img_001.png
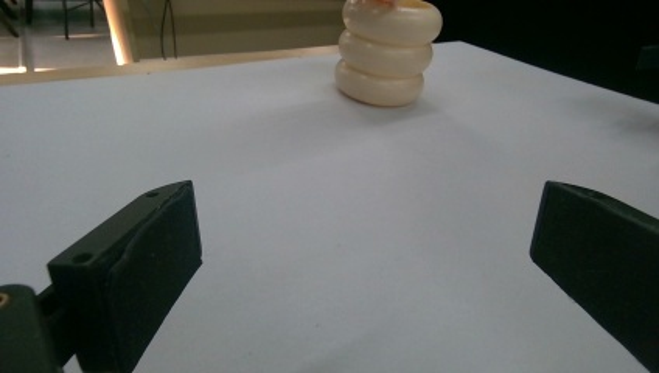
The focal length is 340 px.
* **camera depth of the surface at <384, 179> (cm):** 26.4
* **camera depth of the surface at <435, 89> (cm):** 44.3
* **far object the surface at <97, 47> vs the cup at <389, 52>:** surface at <97, 47>
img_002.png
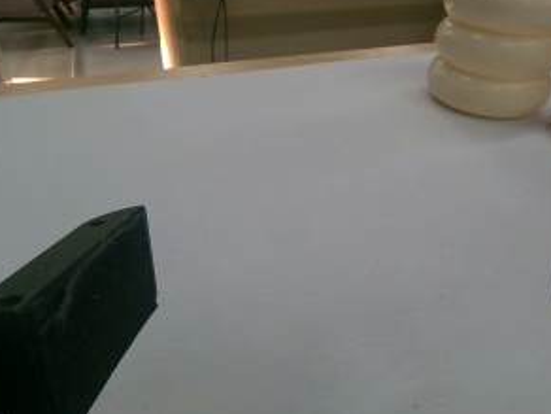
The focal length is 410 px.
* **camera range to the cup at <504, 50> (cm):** 28.9
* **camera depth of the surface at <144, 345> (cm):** 15.8
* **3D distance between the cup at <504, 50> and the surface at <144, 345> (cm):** 30.5
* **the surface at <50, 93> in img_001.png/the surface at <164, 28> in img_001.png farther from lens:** surface at <164, 28> in img_001.png
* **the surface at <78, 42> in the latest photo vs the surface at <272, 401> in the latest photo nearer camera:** surface at <272, 401> in the latest photo
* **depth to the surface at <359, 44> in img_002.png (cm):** 170.3
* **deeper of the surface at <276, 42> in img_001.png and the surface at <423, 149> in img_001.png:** surface at <276, 42> in img_001.png
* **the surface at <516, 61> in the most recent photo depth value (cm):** 29.0
